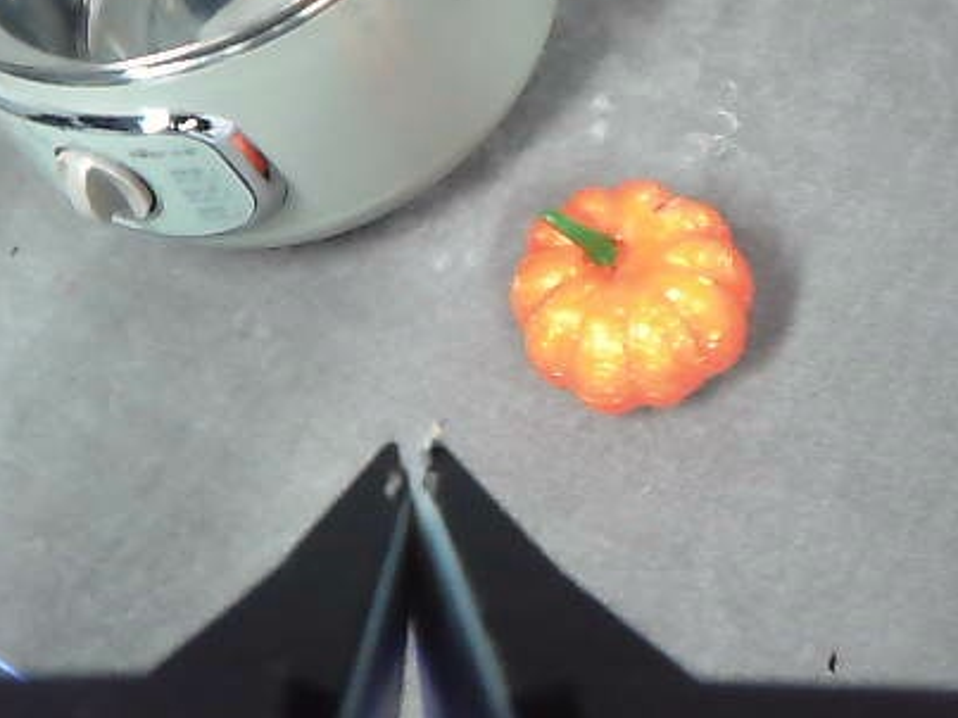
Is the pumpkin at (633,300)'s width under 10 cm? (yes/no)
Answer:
Yes
